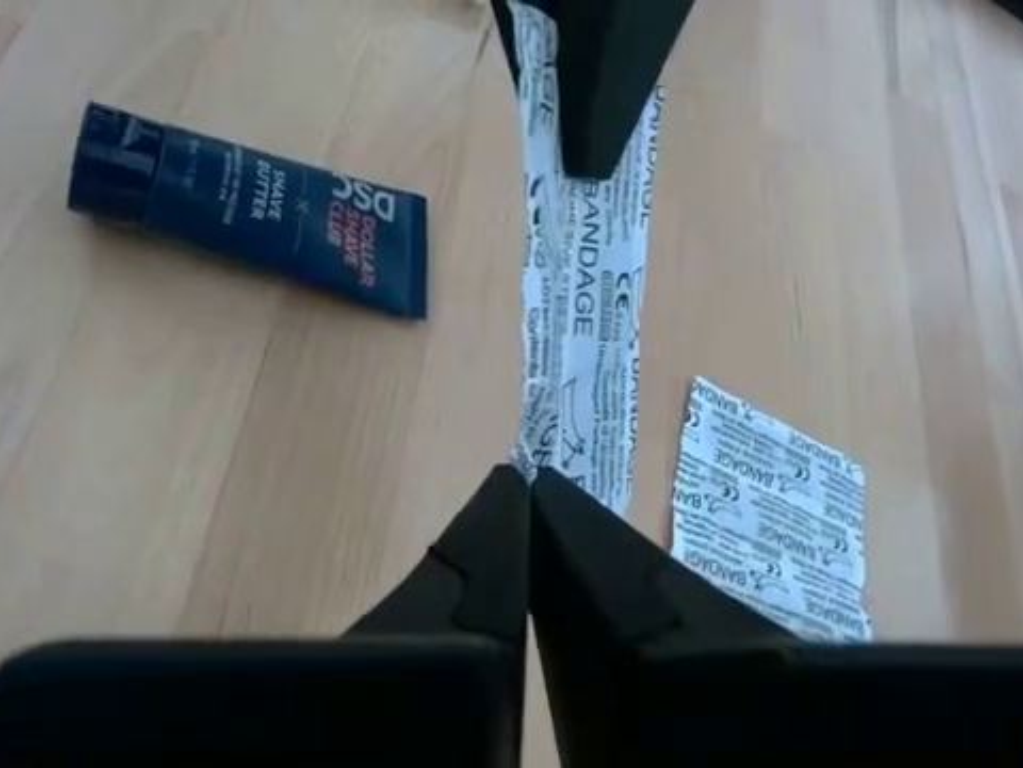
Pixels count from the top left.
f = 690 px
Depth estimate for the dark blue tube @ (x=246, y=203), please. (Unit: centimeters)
18.7 cm
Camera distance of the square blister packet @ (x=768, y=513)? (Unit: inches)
10.0 in
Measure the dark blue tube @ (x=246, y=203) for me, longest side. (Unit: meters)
0.102 m
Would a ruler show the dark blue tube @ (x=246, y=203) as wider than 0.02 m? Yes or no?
yes
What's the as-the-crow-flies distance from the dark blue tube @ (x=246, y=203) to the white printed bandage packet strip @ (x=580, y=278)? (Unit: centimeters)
10.6 cm
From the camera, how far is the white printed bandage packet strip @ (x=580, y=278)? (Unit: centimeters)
12.3 cm
